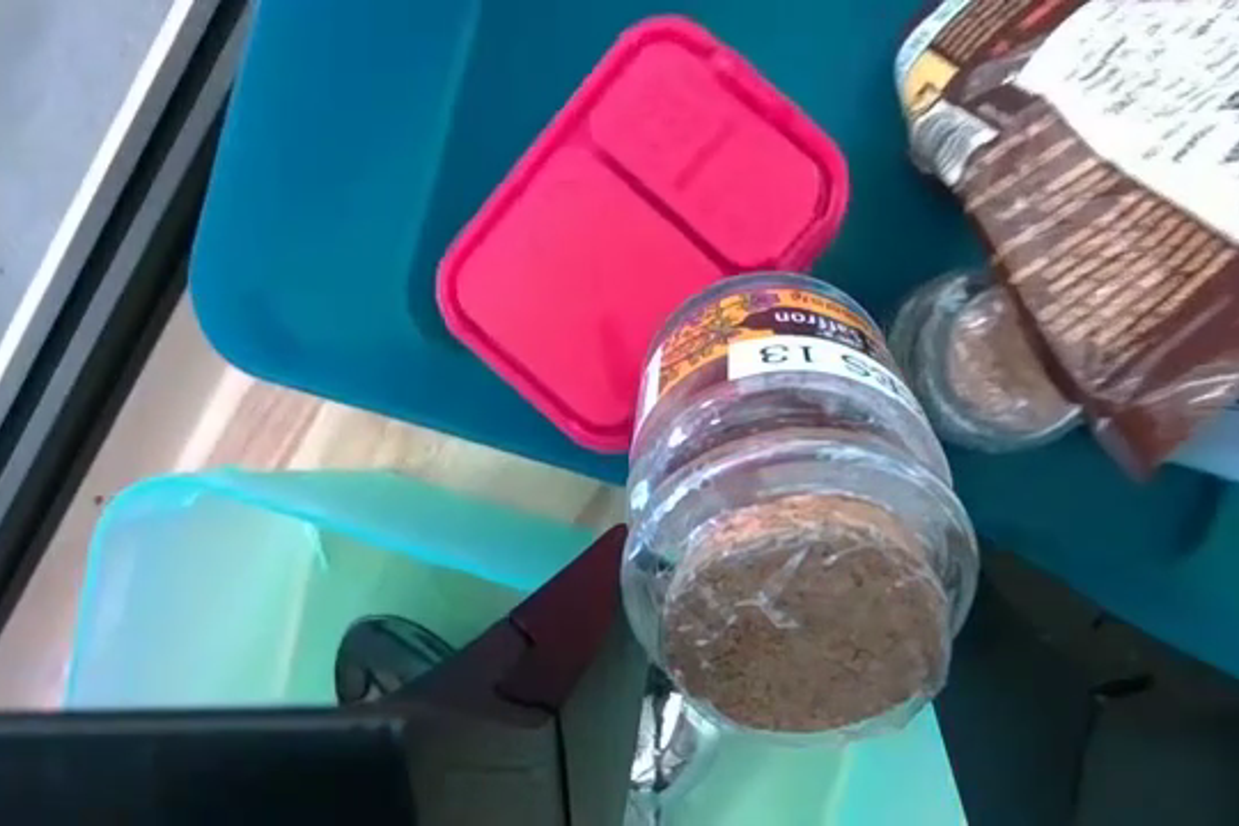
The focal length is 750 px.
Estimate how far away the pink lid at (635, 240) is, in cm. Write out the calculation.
True span: about 6.4 cm
Opposite edges: (510, 383), (772, 87)
Apparent span = sqrt((772 - 510)^2 + (383 - 87)^2) = 395 px
Depth = focal length * true span / apparent span = 750 * 6.4 / 395 = 12.2 cm
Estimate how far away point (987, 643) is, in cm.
7.7
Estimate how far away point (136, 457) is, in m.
0.218
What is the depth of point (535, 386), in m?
0.125
